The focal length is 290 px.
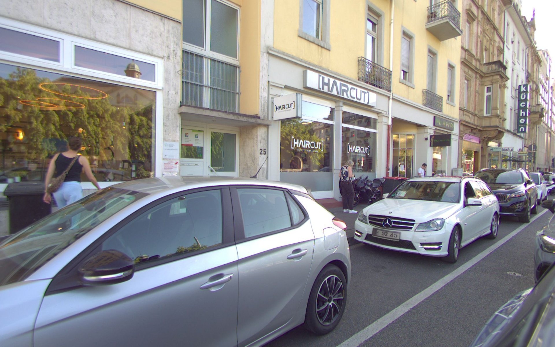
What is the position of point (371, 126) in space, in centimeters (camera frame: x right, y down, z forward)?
(411, -178, 1209)

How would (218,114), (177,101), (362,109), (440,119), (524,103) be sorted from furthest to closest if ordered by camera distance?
(524,103), (440,119), (362,109), (218,114), (177,101)

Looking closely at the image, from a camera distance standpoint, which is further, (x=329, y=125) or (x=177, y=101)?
(x=329, y=125)

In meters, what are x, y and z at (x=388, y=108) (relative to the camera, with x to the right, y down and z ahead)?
(4.87, -2.53, 12.18)

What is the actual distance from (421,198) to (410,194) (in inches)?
48.8

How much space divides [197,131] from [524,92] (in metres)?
35.2

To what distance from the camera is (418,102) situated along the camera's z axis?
45.4ft

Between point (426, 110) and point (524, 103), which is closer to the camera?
point (426, 110)

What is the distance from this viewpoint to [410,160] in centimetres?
1690

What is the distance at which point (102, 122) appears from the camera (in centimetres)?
1107

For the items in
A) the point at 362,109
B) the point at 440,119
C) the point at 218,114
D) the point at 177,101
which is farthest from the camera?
the point at 440,119

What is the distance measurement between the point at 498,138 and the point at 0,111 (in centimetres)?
3352

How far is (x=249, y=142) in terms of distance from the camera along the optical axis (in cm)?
799

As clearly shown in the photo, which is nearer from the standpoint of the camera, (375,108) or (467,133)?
(375,108)

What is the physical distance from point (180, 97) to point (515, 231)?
28.6ft

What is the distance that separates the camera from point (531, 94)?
35.0m

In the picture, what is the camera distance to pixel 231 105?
862 cm

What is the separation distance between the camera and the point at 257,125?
25.4ft

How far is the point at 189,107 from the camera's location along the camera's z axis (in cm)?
618

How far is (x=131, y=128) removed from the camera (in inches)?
318

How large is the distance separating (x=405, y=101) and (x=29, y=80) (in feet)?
45.2

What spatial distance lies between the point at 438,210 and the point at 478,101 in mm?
19981

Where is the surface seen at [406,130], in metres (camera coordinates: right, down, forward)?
(7.07, -2.04, 15.28)
